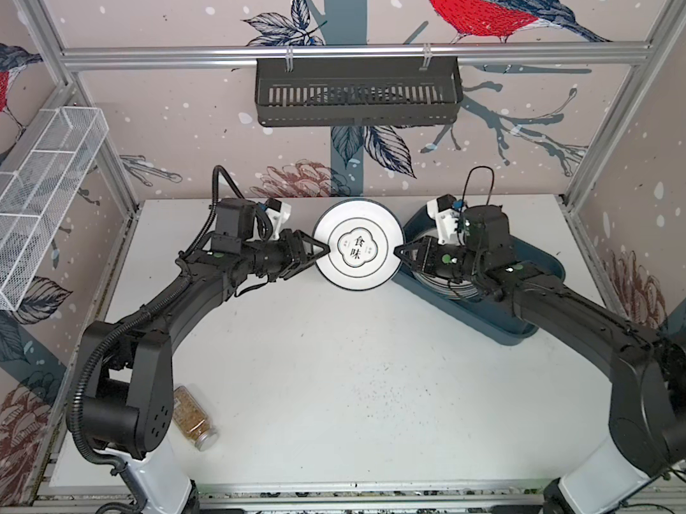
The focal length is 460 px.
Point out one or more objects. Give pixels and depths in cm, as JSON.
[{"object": "aluminium horizontal frame bar", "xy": [283, 58], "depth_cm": 91.4}, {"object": "black hanging wire basket", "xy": [291, 91], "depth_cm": 95.4}, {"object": "spice jar with granules", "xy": [190, 419], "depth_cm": 82.3}]
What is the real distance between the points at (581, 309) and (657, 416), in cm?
14.2
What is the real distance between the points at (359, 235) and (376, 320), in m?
0.217
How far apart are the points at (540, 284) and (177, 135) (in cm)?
87.2
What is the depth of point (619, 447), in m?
0.500
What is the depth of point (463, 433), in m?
0.856
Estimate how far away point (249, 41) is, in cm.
95.2
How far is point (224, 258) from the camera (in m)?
0.695
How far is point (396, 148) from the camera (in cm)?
116.6
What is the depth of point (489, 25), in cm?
92.9
